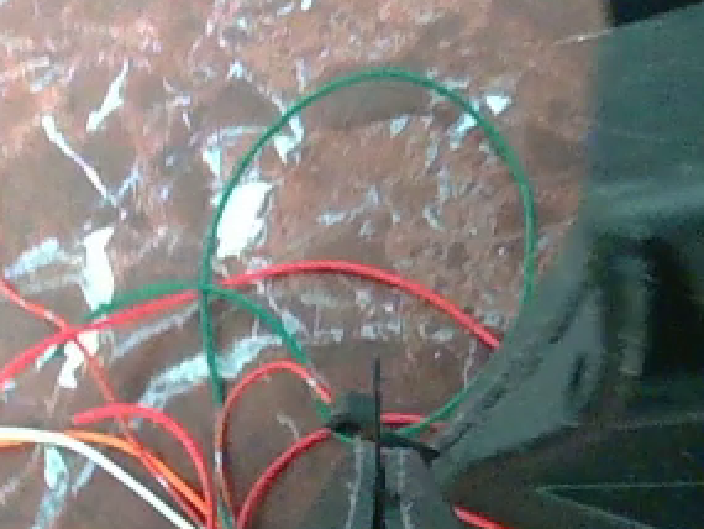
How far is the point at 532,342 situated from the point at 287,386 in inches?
3.71

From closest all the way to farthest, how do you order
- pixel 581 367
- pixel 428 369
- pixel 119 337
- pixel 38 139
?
1. pixel 581 367
2. pixel 428 369
3. pixel 119 337
4. pixel 38 139

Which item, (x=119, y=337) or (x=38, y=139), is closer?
(x=119, y=337)

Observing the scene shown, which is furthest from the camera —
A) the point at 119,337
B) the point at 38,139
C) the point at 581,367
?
the point at 38,139

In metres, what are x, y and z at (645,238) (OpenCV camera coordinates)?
(0.022, -0.002, 0.073)

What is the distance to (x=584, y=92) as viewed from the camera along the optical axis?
23.7 cm

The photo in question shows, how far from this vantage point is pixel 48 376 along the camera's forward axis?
0.238 m

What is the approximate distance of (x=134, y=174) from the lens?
25.8 centimetres

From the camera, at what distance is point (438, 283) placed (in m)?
0.224

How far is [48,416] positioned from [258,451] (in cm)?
5.5

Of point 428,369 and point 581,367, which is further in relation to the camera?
point 428,369

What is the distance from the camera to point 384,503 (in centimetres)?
11.8

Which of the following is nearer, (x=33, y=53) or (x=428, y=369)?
(x=428, y=369)

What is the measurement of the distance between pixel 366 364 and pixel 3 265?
0.338 ft

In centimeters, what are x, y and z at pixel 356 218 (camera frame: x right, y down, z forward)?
(0.1, -1.1, 23.6)

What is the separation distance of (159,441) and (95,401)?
0.067 feet

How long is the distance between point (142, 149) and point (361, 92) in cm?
6.0

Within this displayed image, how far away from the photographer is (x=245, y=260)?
23.9 cm

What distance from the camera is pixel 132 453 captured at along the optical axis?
224 millimetres

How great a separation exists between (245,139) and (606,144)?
186 millimetres

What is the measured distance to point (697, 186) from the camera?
0.226 feet

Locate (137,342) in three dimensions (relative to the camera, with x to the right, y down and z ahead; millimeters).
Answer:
(-52, 19, 236)

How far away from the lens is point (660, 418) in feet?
0.331
